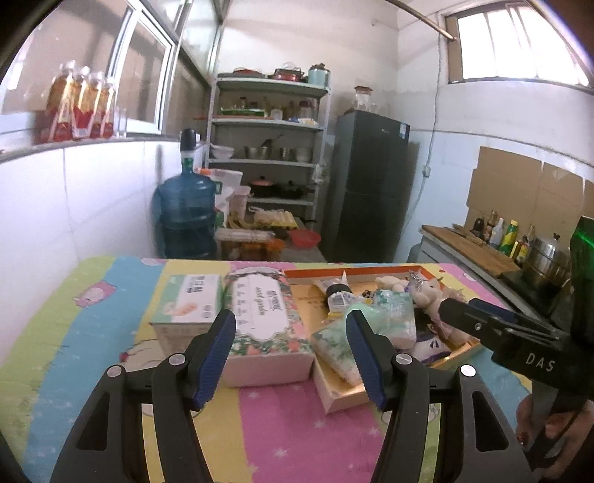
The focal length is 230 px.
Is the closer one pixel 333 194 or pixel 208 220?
pixel 208 220

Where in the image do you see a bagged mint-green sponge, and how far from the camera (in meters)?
(336, 347), 0.228 meters

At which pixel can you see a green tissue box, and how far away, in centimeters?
(189,303), 21.0 centimeters

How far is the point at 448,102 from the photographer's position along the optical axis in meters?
1.286

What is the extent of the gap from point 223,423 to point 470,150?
1973 mm

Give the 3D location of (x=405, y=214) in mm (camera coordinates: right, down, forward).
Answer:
(1127, -392, 2073)

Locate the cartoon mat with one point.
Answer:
[93,316]

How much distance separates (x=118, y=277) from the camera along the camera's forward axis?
1.082ft

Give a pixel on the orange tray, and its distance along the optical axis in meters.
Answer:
(336, 399), 0.165 meters

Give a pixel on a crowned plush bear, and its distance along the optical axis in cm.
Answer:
(427, 297), 24.8 cm

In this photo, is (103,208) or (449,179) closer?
(103,208)

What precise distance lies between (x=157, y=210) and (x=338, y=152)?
5.536ft

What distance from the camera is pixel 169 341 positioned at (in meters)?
0.191

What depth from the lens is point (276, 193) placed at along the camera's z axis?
6.590ft

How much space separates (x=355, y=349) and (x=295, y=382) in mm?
147

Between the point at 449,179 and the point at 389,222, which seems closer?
the point at 449,179

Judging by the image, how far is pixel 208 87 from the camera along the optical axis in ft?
5.438

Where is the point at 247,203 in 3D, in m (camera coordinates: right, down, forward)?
(-0.408, -0.461, 2.009)

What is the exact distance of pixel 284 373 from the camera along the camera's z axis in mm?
197

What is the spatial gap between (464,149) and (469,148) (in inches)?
2.43

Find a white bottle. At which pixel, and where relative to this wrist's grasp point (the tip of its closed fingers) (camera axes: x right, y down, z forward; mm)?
(334,294), offset (58, 20, 181)

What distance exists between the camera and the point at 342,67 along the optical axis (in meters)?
1.772

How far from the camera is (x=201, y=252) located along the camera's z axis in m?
0.985
